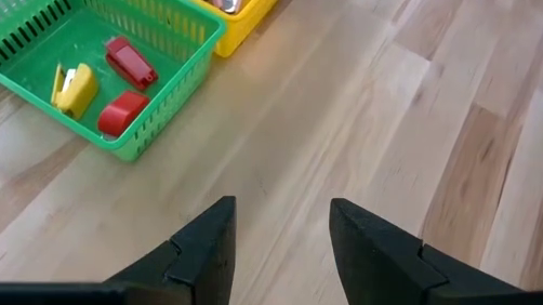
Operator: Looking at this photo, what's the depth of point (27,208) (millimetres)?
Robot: roughly 212 millimetres
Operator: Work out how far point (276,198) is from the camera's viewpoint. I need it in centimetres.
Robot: roughly 23.9 centimetres
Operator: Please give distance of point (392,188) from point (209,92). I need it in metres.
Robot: roughly 0.153 metres
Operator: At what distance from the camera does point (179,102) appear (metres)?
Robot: roughly 0.236 metres
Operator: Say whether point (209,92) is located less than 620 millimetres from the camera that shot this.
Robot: yes
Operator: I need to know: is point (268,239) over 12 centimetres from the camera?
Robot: yes
